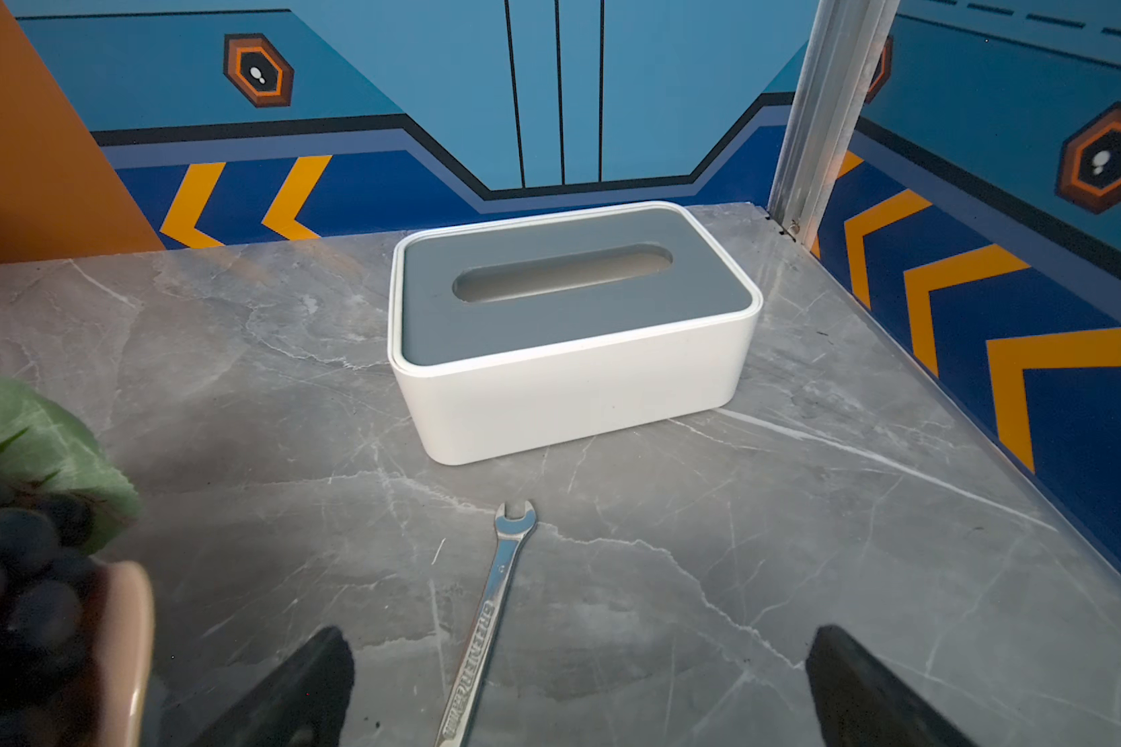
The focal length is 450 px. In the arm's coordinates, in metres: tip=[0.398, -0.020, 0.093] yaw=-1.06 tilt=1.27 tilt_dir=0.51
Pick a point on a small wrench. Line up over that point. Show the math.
Small wrench: pixel (514, 530)
Spot straight below the gripper: (583, 741)
Error right in the image ~ -0.031 m
Error up in the image ~ 0.071 m
Image right, in the arm's axes = (cos(yaw), sin(yaw)) = (cos(-1.06), sin(-1.06)) = (0.489, -0.872)
Image up, in the arm's axes = (-sin(yaw), cos(yaw)) = (0.872, 0.489)
Move = error right * image right + error up * image up = -0.031 * (0.489, -0.872) + 0.071 * (0.872, 0.489) = (0.047, 0.062) m
Target = tip + move = (0.398, -0.020) + (0.047, 0.062) = (0.445, 0.042) m
Length of the move = sqrt(0.047**2 + 0.062**2) = 0.078 m
Lined up before moving (within 0.02 m)? 0.078 >= 0.02, so no
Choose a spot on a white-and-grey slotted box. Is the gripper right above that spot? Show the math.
White-and-grey slotted box: pixel (571, 326)
Spot straight below the gripper: (583, 741)
Error right in the image ~ -0.005 m
Error up in the image ~ 0.137 m
Image right, in the arm's axes = (cos(yaw), sin(yaw)) = (cos(-1.06), sin(-1.06)) = (0.489, -0.872)
Image up, in the arm's axes = (-sin(yaw), cos(yaw)) = (0.872, 0.489)
Move = error right * image right + error up * image up = -0.005 * (0.489, -0.872) + 0.137 * (0.872, 0.489) = (0.117, 0.071) m
Target = tip + move = (0.398, -0.020) + (0.117, 0.071) = (0.515, 0.051) m
Length of the move = sqrt(0.117**2 + 0.071**2) = 0.137 m
Lined up (within 0.02 m)? 0.137 >= 0.02, so no
